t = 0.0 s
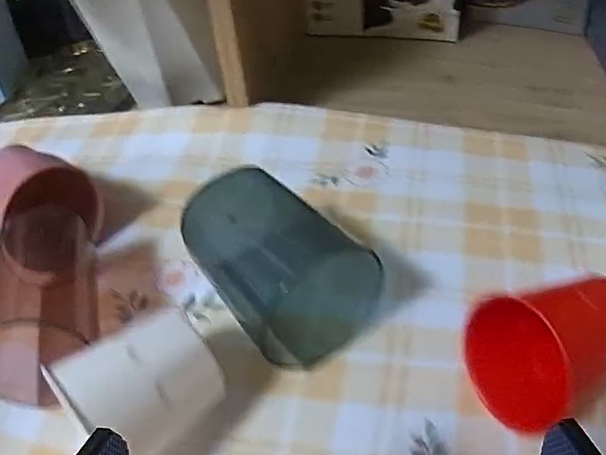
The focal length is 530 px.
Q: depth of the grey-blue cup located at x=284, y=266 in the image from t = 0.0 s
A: approximately 9.1 inches
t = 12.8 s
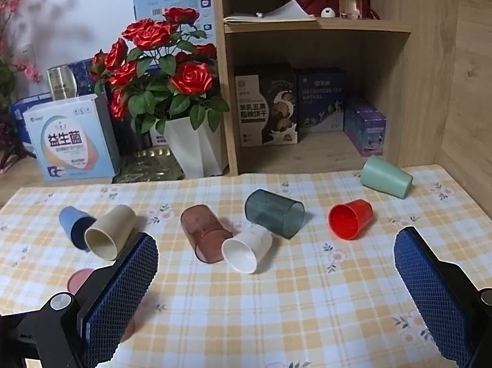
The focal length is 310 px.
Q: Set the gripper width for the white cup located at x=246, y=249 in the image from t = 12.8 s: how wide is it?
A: approximately 2.3 inches
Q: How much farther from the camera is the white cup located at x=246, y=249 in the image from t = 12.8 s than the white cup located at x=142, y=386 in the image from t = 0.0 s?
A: 11.2 inches
